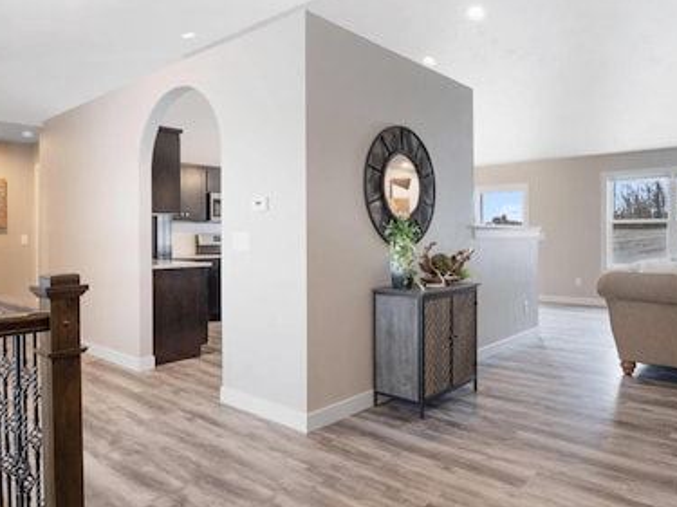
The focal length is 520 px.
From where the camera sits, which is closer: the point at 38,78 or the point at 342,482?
the point at 342,482

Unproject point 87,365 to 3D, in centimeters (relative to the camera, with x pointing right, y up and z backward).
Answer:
(-227, -100, -466)

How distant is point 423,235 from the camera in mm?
4213

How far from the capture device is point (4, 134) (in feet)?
20.3

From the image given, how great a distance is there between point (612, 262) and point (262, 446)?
7232 mm

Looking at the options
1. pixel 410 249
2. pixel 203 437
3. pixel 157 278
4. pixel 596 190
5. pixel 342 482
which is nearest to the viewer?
pixel 342 482

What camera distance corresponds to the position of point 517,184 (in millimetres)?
9216

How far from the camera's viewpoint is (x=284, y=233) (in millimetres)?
3296

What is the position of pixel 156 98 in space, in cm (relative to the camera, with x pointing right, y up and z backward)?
(-153, 130, -422)

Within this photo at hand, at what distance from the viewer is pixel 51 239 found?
547cm

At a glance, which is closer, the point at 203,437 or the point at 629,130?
the point at 203,437

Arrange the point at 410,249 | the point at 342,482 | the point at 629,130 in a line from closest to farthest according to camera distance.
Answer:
the point at 342,482 < the point at 410,249 < the point at 629,130

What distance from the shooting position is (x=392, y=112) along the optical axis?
12.5ft

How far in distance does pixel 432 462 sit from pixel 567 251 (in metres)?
6.86

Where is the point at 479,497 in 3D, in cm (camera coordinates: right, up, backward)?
(64, -111, -244)

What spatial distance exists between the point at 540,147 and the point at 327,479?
6990mm

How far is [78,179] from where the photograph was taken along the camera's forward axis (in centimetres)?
512

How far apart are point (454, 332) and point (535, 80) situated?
3.74 m

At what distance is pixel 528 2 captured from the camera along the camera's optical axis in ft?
14.8

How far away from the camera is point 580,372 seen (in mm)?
4543

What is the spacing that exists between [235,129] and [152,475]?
2.22 metres

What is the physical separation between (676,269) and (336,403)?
3005mm

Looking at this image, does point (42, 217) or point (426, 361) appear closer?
point (426, 361)
